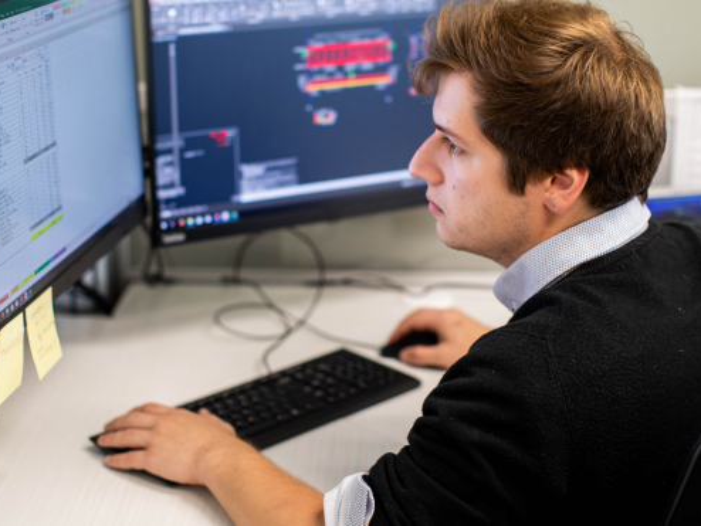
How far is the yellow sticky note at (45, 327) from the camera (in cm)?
91.2
